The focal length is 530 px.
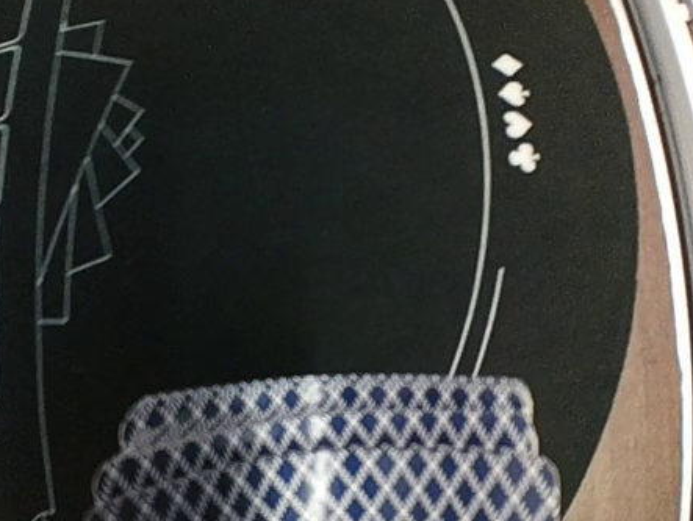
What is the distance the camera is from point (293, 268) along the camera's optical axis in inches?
5.97

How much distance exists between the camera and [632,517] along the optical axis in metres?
0.138

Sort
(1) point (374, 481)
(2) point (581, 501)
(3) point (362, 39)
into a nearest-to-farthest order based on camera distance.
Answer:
(1) point (374, 481), (2) point (581, 501), (3) point (362, 39)

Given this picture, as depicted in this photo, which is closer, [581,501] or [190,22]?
[581,501]

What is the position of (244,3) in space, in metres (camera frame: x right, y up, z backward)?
(-0.035, 0.090, -0.167)

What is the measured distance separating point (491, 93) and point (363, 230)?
0.200 ft

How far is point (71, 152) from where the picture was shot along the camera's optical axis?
161 millimetres

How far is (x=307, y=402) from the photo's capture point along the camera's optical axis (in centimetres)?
5.7

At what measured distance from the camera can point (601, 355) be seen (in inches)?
5.66

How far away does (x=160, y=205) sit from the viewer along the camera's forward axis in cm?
15.7

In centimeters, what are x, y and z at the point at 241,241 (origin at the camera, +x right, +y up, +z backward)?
(-3.1, 0.6, -15.4)

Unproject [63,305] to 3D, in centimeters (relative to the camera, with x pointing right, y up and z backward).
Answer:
(-9.2, -1.4, -15.3)

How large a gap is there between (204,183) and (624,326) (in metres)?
0.136

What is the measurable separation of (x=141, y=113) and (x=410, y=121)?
88 millimetres

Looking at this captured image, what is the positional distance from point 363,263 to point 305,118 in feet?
0.160

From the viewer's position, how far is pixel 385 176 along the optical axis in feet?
0.508

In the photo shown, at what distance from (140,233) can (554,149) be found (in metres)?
0.132

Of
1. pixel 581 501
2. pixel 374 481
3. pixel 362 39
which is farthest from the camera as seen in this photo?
pixel 362 39

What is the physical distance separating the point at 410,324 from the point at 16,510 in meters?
0.149

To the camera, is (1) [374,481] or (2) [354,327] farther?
(2) [354,327]

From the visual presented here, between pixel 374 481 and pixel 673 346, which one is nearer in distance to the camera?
pixel 374 481

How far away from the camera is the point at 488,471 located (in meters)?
0.054

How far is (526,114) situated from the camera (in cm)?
15.6
